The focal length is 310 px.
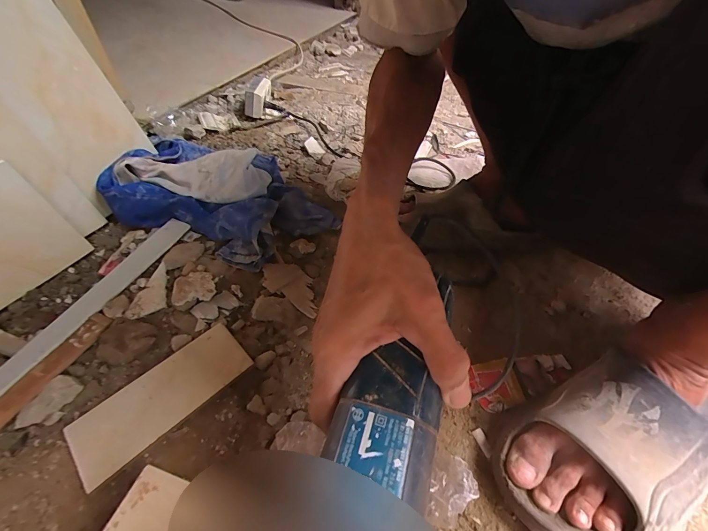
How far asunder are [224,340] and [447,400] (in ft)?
0.94

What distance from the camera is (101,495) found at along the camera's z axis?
29.1cm

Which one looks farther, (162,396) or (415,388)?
(162,396)

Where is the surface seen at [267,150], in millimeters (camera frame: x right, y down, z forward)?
(-201, -267, 722)

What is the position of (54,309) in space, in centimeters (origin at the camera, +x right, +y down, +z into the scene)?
(-39.6, 5.8, 41.2)

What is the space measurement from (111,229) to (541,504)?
667mm

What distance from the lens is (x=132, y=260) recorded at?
455mm

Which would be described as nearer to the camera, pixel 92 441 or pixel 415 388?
pixel 415 388

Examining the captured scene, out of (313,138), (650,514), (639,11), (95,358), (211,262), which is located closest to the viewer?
(639,11)

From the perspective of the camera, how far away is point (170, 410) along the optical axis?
0.33m

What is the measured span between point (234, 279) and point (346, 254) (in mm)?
308

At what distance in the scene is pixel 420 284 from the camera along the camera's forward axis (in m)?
0.19

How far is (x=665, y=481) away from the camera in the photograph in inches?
9.63

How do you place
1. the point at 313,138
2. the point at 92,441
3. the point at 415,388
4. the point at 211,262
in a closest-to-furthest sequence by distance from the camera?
the point at 415,388 < the point at 92,441 < the point at 211,262 < the point at 313,138

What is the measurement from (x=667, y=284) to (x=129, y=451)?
20.78 inches

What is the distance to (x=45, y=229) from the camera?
17.80 inches

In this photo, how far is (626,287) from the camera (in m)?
0.45

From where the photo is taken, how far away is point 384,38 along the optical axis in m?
0.31

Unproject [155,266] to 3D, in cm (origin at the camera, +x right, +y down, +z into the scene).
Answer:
(-29.8, 0.1, 46.8)

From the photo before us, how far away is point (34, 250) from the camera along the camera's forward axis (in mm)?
432

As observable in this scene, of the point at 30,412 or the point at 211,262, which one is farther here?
the point at 211,262

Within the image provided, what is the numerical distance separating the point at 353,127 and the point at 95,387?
0.75 meters

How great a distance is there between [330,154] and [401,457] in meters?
0.66
